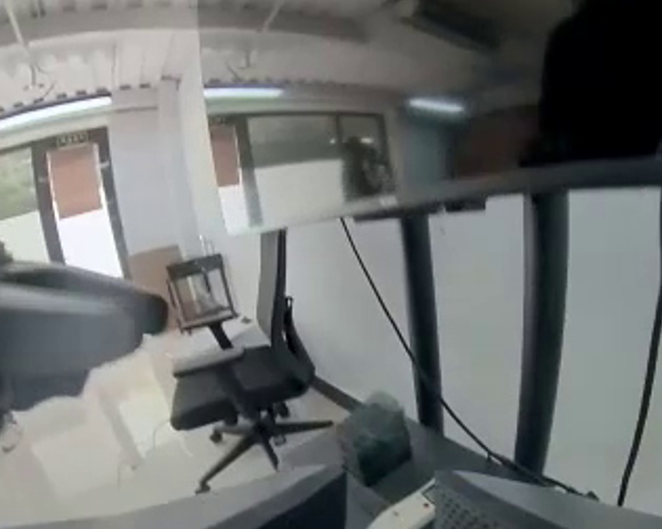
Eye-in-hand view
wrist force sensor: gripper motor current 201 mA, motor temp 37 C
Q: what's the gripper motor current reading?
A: 201 mA
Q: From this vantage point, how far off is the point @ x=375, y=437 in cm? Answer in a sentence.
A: Seen from the camera, the point @ x=375, y=437 lies at a depth of 41.4 cm.
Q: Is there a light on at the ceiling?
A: Yes, a ceiling light is on.
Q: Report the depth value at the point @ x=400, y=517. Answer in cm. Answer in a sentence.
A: The estimated depth of the point @ x=400, y=517 from the camera is 31.7 cm.
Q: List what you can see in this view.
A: A black office chair, a glossy dark screen or panel, black cables, dark upright posts, a dark greenish lump, windows and ceiling lights.
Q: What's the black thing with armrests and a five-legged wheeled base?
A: an office chair
